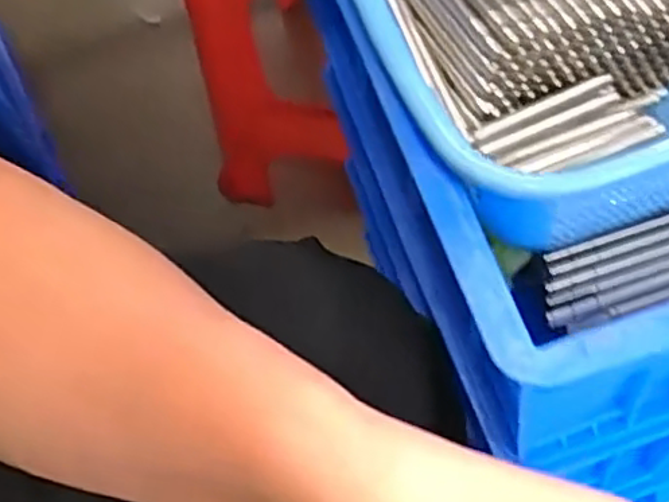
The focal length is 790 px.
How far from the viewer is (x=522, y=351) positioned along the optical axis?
26.0cm

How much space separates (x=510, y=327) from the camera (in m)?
0.27

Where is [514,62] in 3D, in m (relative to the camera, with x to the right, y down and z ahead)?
(0.084, -0.086, 0.360)

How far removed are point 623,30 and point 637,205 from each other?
0.09 meters

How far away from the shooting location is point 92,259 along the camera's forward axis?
0.30 meters

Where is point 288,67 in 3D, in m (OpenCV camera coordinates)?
(-0.048, -0.245, 1.140)

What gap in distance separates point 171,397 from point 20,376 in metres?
0.06

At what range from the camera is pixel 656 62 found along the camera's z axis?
1.280ft

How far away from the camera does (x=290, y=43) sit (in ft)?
3.65

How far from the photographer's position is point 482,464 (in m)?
0.21

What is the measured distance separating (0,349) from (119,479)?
5.5 cm

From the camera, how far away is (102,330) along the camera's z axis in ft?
0.89

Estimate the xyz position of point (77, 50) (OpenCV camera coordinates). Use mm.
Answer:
(-324, -263, 1198)

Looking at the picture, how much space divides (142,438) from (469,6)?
0.23 metres

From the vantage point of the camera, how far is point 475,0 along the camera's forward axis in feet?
1.20

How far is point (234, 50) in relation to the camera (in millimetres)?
831
